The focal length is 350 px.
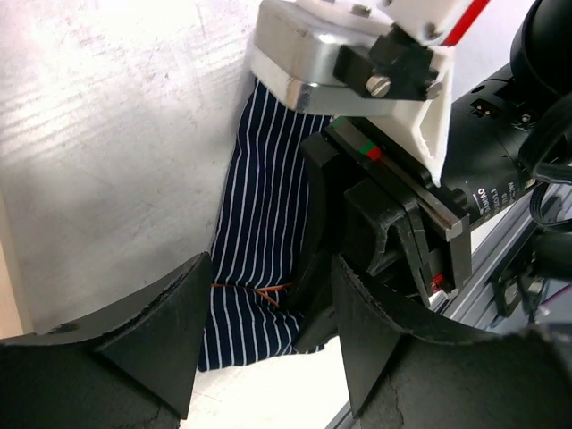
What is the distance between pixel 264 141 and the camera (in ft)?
0.686

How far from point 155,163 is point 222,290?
7.8 cm

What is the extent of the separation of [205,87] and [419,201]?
5.07 inches

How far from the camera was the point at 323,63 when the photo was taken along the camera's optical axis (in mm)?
90

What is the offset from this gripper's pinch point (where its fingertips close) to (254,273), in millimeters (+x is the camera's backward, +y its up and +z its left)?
(-58, -16, 13)

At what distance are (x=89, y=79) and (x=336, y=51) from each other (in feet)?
0.409

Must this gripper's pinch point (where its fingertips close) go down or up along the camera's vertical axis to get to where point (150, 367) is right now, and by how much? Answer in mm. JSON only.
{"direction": "down", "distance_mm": 18}

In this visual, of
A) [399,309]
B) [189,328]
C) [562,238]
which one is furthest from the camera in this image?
[562,238]

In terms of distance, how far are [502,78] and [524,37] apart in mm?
31

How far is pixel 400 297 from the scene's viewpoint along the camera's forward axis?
95 mm

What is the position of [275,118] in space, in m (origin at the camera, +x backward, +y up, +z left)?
(-0.208, 0.059, 0.005)

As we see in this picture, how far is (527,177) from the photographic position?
153 mm

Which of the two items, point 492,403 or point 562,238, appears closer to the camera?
point 492,403

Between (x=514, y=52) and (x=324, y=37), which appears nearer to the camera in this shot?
(x=324, y=37)

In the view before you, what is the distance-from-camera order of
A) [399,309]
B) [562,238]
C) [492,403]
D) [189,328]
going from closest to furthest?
[492,403] → [399,309] → [189,328] → [562,238]

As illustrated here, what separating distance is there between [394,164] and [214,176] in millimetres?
104

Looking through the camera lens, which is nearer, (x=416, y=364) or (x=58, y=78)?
(x=416, y=364)

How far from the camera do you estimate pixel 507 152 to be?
5.81 inches

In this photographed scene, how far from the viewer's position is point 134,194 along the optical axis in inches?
6.88

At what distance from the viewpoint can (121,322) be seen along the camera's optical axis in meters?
0.078

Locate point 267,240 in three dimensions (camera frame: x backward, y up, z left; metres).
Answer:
(-0.214, -0.014, 0.010)

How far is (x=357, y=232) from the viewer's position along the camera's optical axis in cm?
14.5

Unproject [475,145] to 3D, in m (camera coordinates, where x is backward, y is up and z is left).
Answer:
(-0.149, 0.031, -0.081)

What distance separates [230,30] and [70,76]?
0.087m

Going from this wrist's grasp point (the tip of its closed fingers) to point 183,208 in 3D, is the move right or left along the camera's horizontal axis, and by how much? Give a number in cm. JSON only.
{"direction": "left", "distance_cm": 4.9}

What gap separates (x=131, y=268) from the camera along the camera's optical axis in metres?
0.178

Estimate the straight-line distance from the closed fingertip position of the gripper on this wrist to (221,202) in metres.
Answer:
0.067
